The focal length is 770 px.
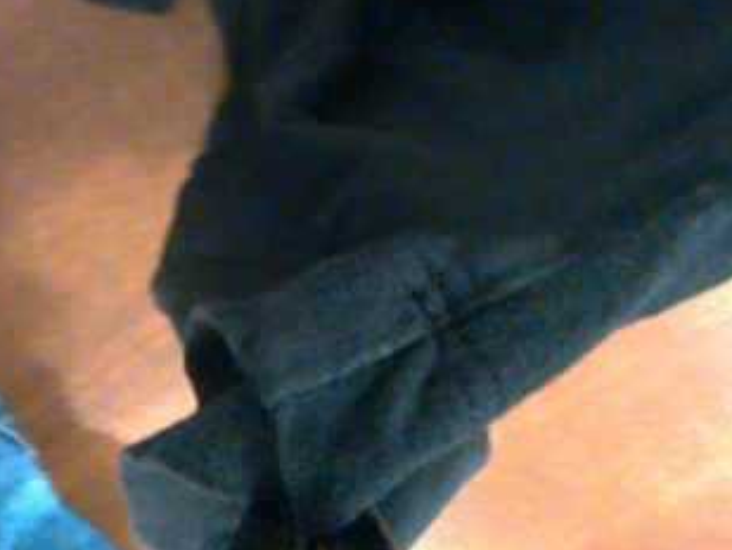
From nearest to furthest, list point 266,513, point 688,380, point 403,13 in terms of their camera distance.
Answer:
point 266,513 < point 403,13 < point 688,380

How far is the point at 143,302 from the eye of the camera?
0.340 metres

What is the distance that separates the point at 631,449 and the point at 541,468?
40 millimetres

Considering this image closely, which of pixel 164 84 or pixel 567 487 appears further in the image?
pixel 567 487

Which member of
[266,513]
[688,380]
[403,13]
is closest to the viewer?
[266,513]

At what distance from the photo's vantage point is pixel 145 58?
12.25 inches

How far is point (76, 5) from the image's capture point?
1.003 feet

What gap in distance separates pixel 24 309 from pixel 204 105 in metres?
0.126

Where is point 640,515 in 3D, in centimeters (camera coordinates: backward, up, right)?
(-36.3, -10.8, 12.4)

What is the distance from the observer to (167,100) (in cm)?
31.6

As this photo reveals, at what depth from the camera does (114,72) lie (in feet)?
1.026

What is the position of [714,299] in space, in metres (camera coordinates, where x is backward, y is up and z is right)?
(-0.334, -0.010, 0.146)

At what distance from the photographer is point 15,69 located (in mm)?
313

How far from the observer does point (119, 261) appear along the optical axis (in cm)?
33.5

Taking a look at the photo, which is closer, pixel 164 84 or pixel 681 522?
pixel 164 84

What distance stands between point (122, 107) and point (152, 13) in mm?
42

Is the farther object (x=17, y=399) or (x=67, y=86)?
(x=17, y=399)

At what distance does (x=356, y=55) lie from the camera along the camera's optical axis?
0.299 metres

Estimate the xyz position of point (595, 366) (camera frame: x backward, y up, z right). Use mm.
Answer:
(-343, -39, 99)

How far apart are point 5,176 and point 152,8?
9.9 centimetres

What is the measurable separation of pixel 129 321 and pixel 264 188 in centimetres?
9.2

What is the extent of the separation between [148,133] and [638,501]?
27.2 cm

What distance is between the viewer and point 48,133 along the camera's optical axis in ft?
1.051
